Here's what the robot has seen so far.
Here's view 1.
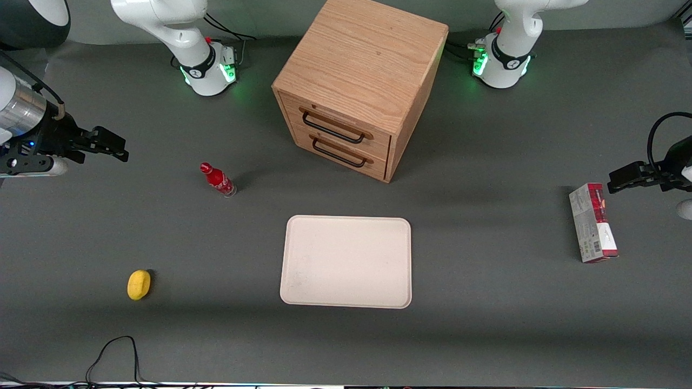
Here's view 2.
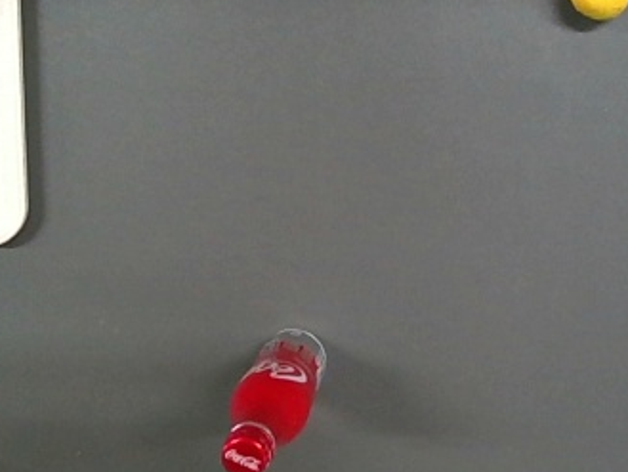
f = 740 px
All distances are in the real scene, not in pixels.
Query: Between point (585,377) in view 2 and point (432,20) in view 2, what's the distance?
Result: 12.2 inches
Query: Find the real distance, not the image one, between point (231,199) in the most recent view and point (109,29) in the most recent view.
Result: 6.2 inches
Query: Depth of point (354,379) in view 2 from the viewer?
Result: 23.8 inches
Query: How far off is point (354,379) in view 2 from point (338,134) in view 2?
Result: 7.8 inches
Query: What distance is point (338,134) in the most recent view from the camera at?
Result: 22.8 inches
